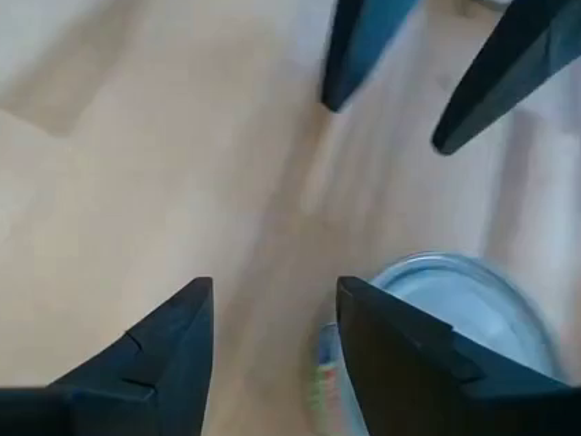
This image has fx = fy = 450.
<question>Can you tell if the spot at 343,67 is closer to the camera than the spot at 307,37?</question>
<answer>Yep.</answer>
<question>What's the as-the-crow-flies distance from the spot at 466,241 to the spot at 307,37? Round it. Say it as you would aloud.</question>
<answer>Twelve centimetres.</answer>
<question>Determine whether the spot at 174,270 is located at a distance greater than 11 centimetres from the camera.</question>
<answer>Yep.</answer>
